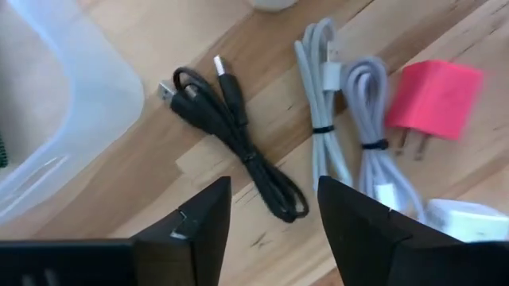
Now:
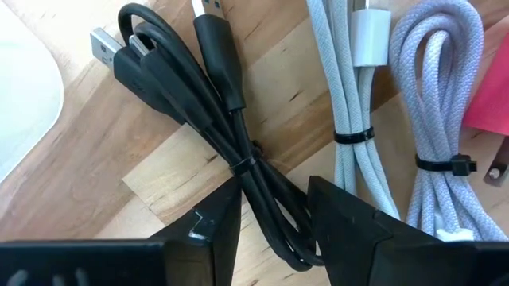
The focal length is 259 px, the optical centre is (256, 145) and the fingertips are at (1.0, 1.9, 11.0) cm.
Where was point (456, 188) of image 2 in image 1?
[382, 158]
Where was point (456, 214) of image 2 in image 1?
[383, 175]
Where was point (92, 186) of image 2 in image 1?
[155, 164]
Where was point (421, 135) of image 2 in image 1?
[362, 129]
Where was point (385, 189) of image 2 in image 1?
[343, 163]
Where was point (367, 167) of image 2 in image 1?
[331, 148]
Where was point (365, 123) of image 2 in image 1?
[329, 122]
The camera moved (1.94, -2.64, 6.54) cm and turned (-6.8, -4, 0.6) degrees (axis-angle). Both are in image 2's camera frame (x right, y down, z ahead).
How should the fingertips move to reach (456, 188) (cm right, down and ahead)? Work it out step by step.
Same point in image 1: (382, 158)
Lens distortion: small
Without the rotation = (382, 158) rotated by (6.8, 4, -0.6) degrees = (405, 126)
Parallax in y = 126 - 188 = -62 px
Pixels from centre = 126 - 145 = -19 px
Depth = (focal length × move down - pixels from centre × move ahead) / parallax = (259 × (-2.64) - (-19) × 6.54) / (-62) = (-683.76 - (-124.26)) / (-62) = -559.5 / (-62) = 9.0 cm
Right of the camera = (x - centre x) × depth / focal length = (456 - 256) × 9.0 / 259 = 6.9 cm
Down from the camera = (y - centre y) × depth / focal length = (188 - 145) × 9.0 / 259 = 1.5 cm
From the fingertips = (right, down, depth) - fingertips = (6.9, 1.5, 9.0) - (1.0, 1.9, 11.0) = (5.9, -0.4, -2.0) cm
If I closed now, would that point be between the fingertips? no
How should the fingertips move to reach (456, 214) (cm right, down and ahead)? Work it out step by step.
Same point in image 1: (383, 175)
Lens distortion: small
Without the rotation = (383, 175) rotated by (6.8, 4, -0.6) degrees = (406, 143)
Parallax in y = 143 - 214 = -71 px
Pixels from centre = 143 - 145 = -2 px
Depth = (focal length × move down - pixels from centre × move ahead) / parallax = (259 × (-2.64) - (-2) × 6.54) / (-71) = (-683.76 - (-13.08)) / (-71) = -670.68 / (-71) = 9.4 cm
Right of the camera = (x - centre x) × depth / focal length = (456 - 256) × 9.4 / 259 = 7.3 cm
Down from the camera = (y - centre y) × depth / focal length = (214 - 145) × 9.4 / 259 = 2.5 cm
From the fingertips = (right, down, depth) - fingertips = (7.3, 2.5, 9.4) - (1.0, 1.9, 11.0) = (6.3, 0.6, -1.6) cm
If I closed now, would that point be between the fingertips? no
